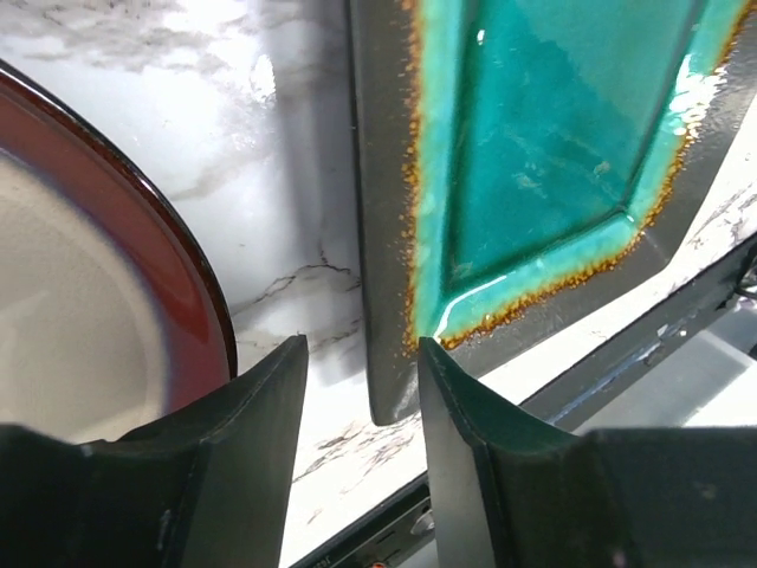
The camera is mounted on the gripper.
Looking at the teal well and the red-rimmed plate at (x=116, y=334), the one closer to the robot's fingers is the red-rimmed plate.
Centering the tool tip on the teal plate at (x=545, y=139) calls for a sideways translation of 68 mm right.
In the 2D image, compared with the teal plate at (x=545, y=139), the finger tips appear lower.
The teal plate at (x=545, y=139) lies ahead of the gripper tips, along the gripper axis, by 72 mm.
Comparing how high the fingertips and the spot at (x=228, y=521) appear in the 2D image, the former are higher.
